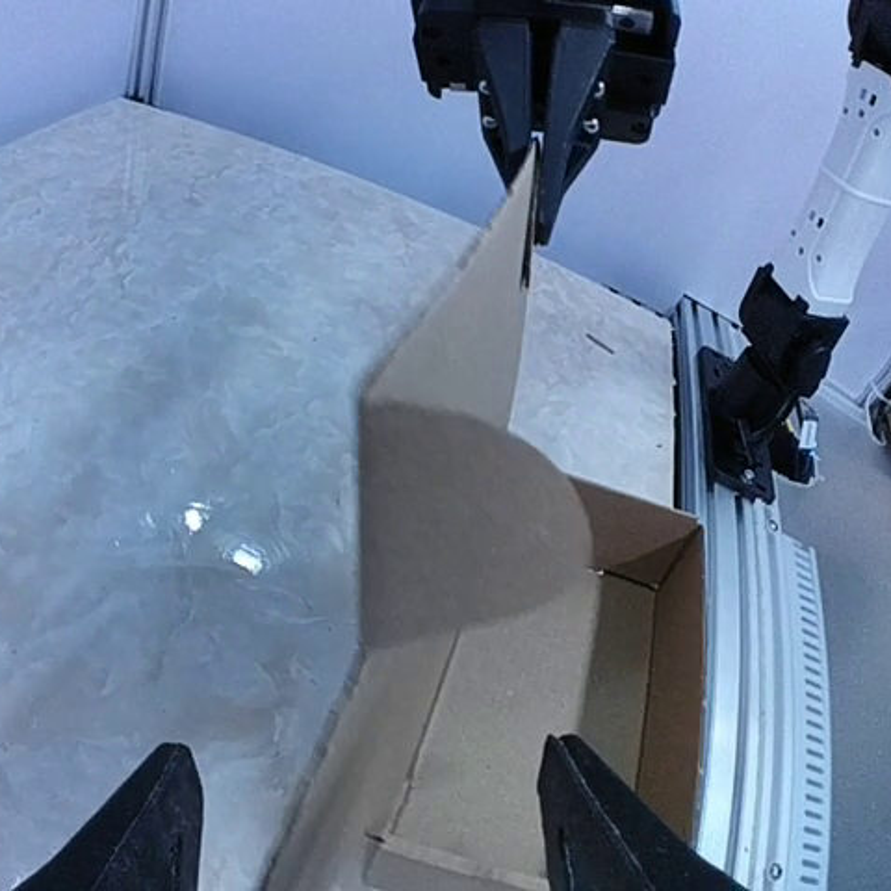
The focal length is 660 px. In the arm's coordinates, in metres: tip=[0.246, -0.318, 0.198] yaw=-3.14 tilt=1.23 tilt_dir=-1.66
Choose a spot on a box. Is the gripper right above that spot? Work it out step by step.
Box: at (591, 635)
Where the gripper would land: (257, 881)
Offset right in the image ≈ 0.168 m
Offset up in the image ≈ 0.125 m
Image right, in the arm's axes = (cos(yaw), sin(yaw)) = (cos(-3.14), sin(-3.14)) = (-1.000, -0.002)
Image up, in the arm's axes = (-sin(yaw), cos(yaw)) = (0.002, -1.000)
Move = offset right * image right + offset up * image up = 0.168 * (-1.000, -0.002) + 0.125 * (0.002, -1.000) = (-0.168, -0.125) m
Goal = tip + move = (0.246, -0.318) + (-0.168, -0.125) = (0.078, -0.443) m
Length of the move = sqrt((-0.168)^2 + (-0.125)^2) = 0.209 m
Lined up (within 0.02 m)? 0.209 >= 0.02, so no
